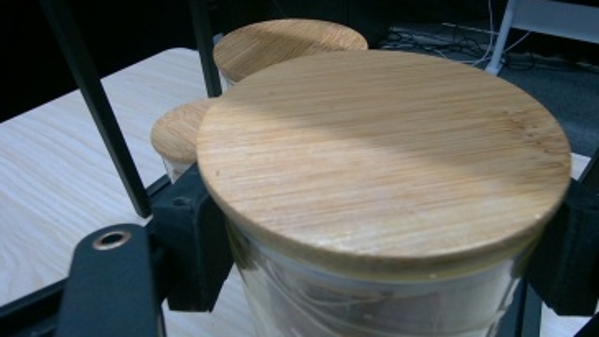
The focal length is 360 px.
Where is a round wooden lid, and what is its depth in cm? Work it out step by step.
Location: (382, 148)
Edge pixels: (199, 165), (568, 165)
Apparent size = 568 - 199 = 369 px
True size ≈ 6.7 cm
Distance from the camera = focal length * true size / apparent size = 360 * 6.7 / 369 = 6.5 cm
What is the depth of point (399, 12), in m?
2.146
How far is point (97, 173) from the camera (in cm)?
34.0
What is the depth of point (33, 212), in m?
0.301
